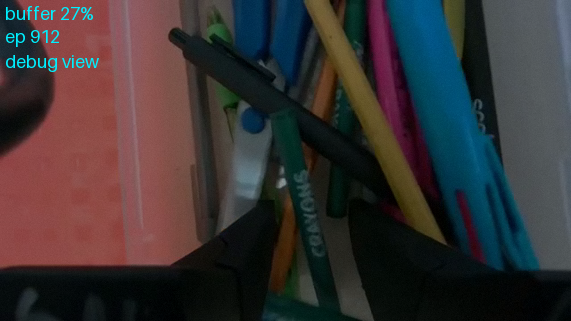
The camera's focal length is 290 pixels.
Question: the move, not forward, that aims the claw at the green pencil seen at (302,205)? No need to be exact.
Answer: Left: 5 millimetres and up: 10 millimetres.

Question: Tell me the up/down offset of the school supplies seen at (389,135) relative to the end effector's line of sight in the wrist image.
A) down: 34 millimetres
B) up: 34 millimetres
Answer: B

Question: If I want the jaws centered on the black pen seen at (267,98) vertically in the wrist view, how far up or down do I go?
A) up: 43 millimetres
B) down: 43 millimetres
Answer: A

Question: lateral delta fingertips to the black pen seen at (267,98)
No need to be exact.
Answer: Left: 17 millimetres.

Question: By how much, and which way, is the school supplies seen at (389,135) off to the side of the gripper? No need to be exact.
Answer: Right: 20 millimetres.

